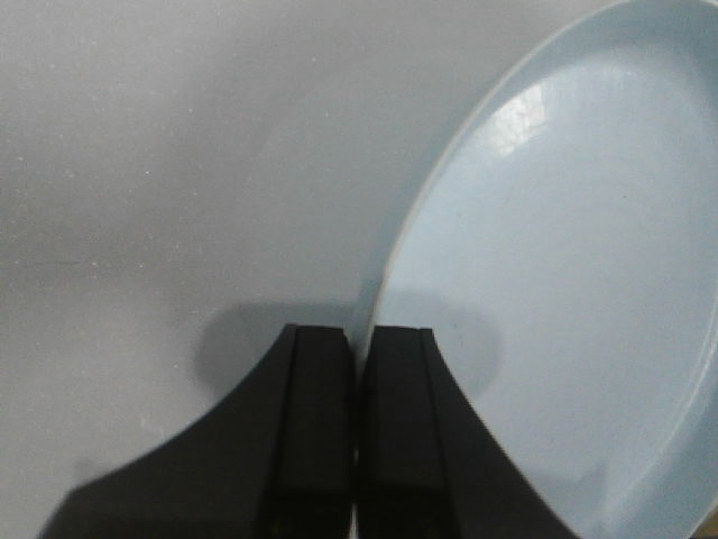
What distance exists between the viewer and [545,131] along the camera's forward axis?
14.8 cm

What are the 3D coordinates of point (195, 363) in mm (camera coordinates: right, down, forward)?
(-51, 37, 170)

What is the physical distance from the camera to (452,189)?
0.139m

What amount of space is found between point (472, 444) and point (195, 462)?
0.039 metres

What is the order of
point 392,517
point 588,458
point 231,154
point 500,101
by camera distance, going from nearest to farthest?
point 392,517 → point 500,101 → point 231,154 → point 588,458

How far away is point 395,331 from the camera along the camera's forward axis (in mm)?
114

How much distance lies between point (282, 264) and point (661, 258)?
125mm

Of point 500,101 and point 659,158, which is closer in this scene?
point 500,101

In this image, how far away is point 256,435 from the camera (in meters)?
0.077

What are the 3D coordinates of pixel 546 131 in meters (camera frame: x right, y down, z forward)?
(0.050, -0.030, 0.148)

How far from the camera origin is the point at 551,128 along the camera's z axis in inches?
5.83

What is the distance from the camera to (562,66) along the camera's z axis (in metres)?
0.142

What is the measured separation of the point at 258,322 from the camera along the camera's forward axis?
175 mm

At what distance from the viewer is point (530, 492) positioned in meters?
0.071

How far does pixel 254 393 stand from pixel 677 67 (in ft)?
0.485

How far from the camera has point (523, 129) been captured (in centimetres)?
14.4

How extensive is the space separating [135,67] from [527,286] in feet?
0.409

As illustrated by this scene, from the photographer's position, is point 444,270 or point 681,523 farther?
point 681,523

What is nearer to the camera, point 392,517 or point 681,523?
point 392,517

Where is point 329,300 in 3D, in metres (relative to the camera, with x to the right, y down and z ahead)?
(-0.010, 0.019, 0.183)

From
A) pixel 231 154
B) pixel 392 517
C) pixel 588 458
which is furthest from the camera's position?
pixel 588 458

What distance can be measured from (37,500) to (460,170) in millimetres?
152

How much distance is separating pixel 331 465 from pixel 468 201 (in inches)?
3.33
